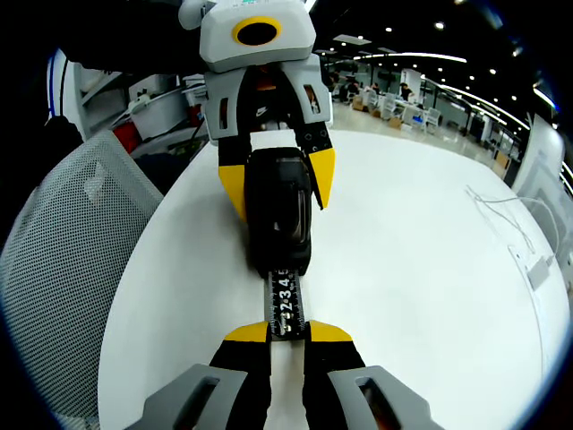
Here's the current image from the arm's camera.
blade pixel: (285,305)
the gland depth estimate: gland not visible
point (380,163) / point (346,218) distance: 0.187 meters
